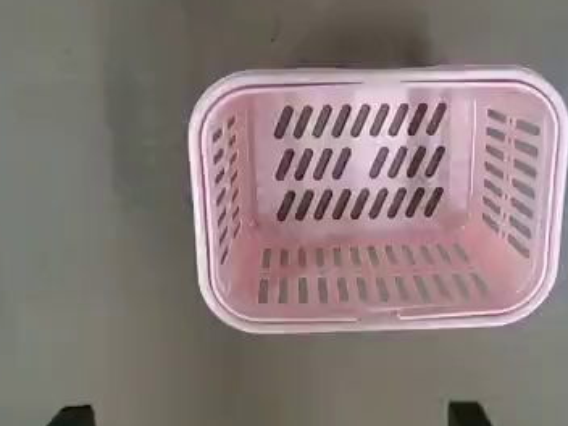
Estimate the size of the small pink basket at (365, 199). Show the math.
Actual size ≈ 27.4 cm
Opposite edges: (194, 202), (562, 198)
Size in the image = √((562 - 194)² + (202 - 198)²) = 368 px
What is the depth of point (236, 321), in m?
0.47
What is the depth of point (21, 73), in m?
0.58
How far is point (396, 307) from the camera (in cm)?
49.7
